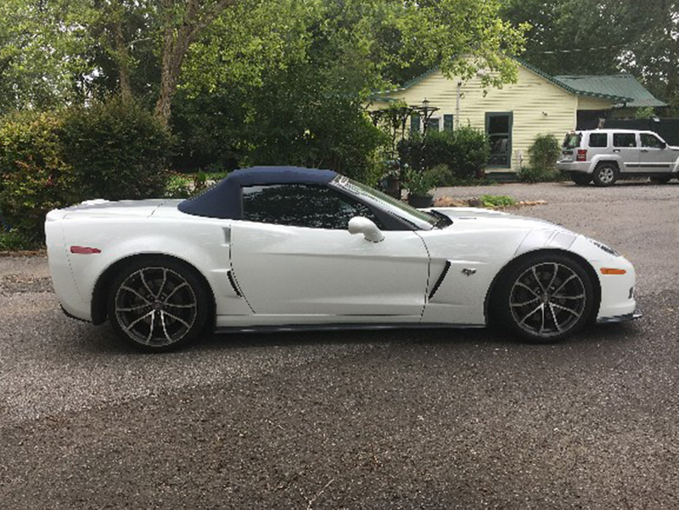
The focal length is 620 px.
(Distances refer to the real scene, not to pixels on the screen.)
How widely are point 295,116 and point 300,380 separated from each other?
22.9ft

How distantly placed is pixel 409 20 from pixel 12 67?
15159 mm

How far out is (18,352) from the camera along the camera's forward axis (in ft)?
15.1

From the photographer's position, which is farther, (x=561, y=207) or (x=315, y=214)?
(x=561, y=207)

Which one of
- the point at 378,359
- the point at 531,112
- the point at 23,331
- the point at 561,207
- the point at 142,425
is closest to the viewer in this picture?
the point at 142,425

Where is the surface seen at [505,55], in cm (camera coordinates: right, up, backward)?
(517, 621, -1944)

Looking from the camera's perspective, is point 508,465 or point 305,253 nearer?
point 508,465

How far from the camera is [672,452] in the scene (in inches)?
118

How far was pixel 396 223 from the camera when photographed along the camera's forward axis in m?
4.57

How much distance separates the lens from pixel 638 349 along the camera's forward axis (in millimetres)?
4438

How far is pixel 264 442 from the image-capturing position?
314 cm

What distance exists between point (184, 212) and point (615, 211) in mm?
11540

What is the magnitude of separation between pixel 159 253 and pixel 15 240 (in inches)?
224

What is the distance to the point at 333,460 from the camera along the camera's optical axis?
2.96 m

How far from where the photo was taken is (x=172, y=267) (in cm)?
438

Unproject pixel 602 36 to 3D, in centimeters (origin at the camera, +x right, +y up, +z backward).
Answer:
(1969, 1638, -4672)

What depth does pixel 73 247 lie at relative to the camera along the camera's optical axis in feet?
14.4

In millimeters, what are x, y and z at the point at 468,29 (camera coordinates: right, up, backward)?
(3693, 6472, -17906)

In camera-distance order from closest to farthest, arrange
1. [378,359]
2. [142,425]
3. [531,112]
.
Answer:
[142,425] → [378,359] → [531,112]

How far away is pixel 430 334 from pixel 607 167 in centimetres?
1819

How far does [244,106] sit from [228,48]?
7503mm

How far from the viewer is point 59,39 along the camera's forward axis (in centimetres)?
1512

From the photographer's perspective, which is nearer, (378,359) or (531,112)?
(378,359)
